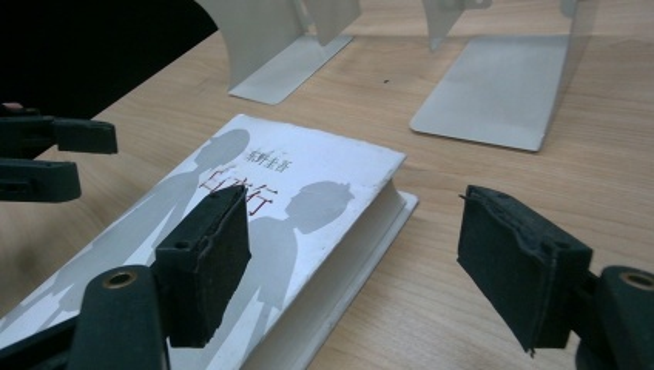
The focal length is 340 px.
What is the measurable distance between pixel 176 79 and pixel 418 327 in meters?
0.468

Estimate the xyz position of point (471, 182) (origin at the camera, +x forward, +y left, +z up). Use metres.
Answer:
(0.191, -0.083, 0.001)

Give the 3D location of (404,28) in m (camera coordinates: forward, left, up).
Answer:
(0.352, -0.083, 0.165)

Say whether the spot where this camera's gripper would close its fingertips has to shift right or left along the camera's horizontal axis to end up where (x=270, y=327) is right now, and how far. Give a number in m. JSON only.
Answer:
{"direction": "left", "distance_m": 0.030}

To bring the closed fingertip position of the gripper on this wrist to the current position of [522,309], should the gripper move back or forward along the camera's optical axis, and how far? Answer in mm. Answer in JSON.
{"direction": "back", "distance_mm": 46}

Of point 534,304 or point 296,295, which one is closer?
point 534,304

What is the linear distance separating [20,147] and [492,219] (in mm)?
296

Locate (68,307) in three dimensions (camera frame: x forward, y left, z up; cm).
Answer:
(16.8, 13.1, -6.2)

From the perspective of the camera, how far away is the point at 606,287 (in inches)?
2.15

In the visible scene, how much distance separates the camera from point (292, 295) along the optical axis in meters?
0.132

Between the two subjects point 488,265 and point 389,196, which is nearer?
point 488,265

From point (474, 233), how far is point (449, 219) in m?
0.102

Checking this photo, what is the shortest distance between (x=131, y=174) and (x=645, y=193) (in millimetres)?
384

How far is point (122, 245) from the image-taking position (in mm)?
189

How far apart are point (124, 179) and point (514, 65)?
0.359 metres

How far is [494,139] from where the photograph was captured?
0.205m

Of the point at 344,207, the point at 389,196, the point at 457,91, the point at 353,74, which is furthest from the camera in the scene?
the point at 353,74

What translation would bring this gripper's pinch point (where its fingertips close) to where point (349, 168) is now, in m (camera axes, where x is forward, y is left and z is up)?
(0.057, -0.003, 0.015)

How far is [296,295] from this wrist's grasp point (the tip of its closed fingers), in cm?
4.6

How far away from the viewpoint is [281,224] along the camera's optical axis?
0.519ft

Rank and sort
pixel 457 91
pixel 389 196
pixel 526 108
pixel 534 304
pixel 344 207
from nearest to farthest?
1. pixel 534 304
2. pixel 344 207
3. pixel 389 196
4. pixel 526 108
5. pixel 457 91

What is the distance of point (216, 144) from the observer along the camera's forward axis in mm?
233

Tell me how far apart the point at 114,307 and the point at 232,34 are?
1.183ft

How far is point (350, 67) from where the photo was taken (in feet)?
1.094

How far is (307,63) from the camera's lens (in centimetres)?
36.7

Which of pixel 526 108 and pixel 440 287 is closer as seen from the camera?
pixel 440 287

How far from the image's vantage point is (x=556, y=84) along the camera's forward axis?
0.718 ft
